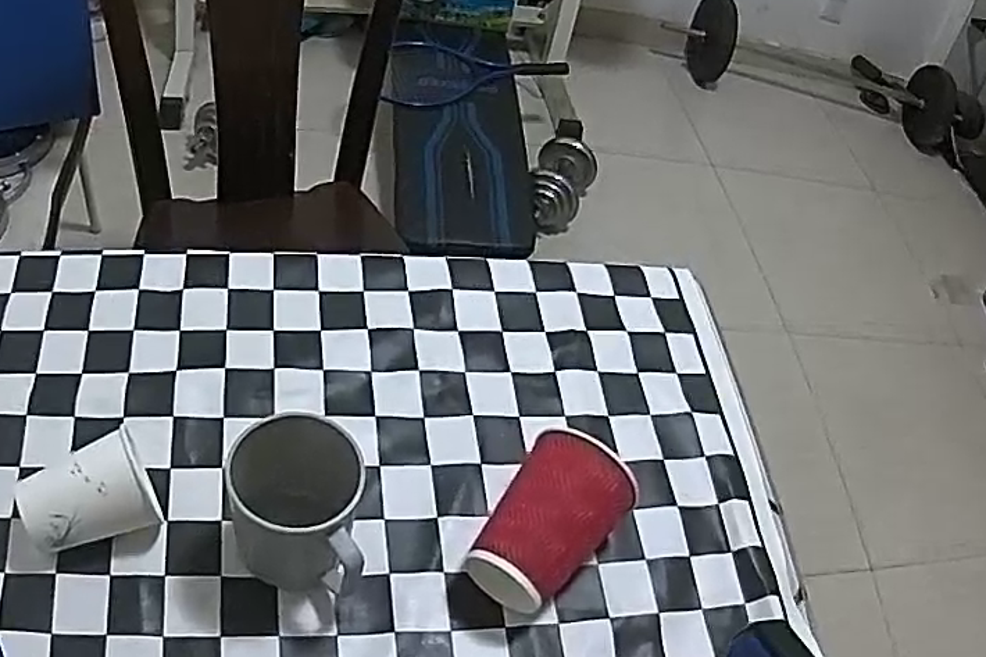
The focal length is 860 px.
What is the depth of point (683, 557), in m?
0.625
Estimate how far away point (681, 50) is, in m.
2.505
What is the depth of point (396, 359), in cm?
71.6
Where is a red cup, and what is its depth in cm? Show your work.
Location: (547, 518)
Edges: (504, 493), (598, 552)
Apparent size = √((598 - 504)² + (552 - 493)²) = 111 px
Physical size ≈ 7.8 cm
Depth = focal length × physical size / apparent size = 860 × 7.8 / 111 = 60.4 cm
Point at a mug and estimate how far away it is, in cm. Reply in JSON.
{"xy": [295, 500], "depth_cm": 57.9}
